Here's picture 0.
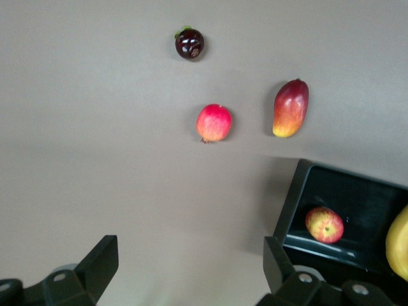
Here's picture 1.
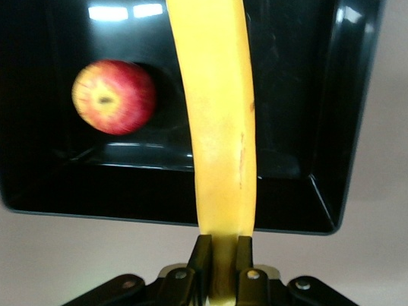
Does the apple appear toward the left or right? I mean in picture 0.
Right.

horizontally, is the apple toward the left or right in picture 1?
Left.

